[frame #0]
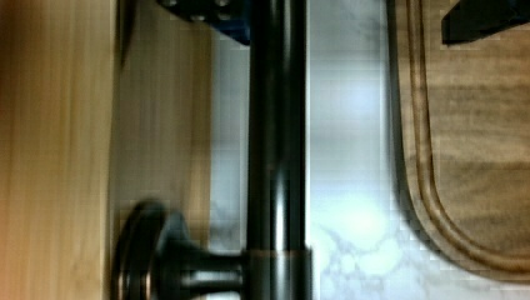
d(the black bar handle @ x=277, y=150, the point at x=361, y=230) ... 0.11 m
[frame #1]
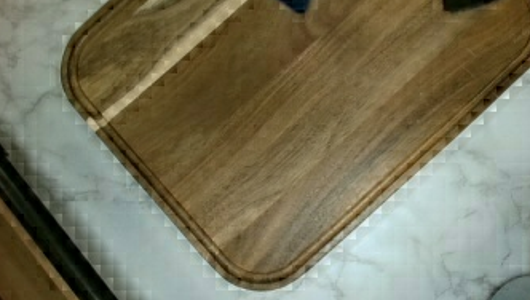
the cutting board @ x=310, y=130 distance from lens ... 0.45 m
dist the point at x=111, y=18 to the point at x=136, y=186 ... 0.16 m
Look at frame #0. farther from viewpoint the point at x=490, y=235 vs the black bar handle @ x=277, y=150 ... the point at x=490, y=235
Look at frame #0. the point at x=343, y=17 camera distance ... 0.23 m
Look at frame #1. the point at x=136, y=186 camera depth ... 0.47 m
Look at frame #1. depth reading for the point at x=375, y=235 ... 0.45 m
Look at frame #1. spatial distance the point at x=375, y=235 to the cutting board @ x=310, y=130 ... 0.11 m
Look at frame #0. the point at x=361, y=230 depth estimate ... 0.22 m
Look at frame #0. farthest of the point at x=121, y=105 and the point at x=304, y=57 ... the point at x=304, y=57
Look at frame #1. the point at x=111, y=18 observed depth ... 0.47 m
